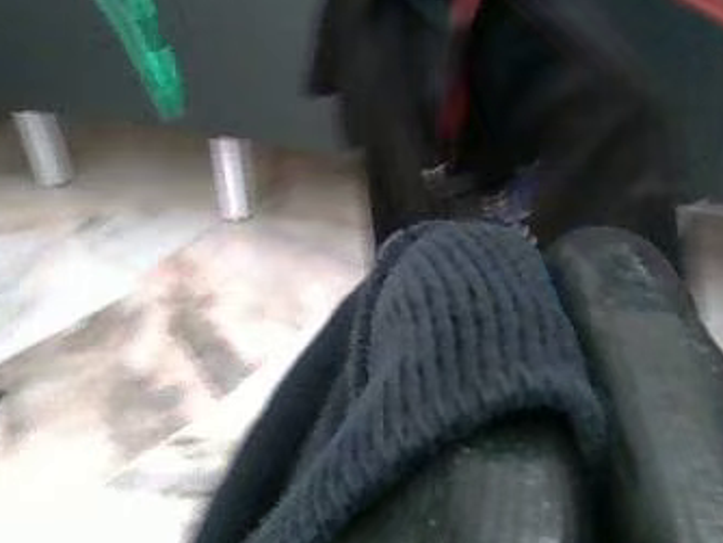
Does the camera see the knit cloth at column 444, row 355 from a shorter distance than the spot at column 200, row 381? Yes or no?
yes
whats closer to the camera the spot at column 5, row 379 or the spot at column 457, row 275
The nearer to the camera, of the spot at column 5, row 379 and the spot at column 457, row 275, is the spot at column 457, row 275.
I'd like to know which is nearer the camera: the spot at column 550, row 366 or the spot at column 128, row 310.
Weighing the spot at column 550, row 366 against the spot at column 128, row 310 for camera distance, the nearer is the spot at column 550, row 366.
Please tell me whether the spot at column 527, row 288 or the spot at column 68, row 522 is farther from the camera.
Between the spot at column 527, row 288 and the spot at column 68, row 522, the one lying at greater depth is the spot at column 68, row 522.
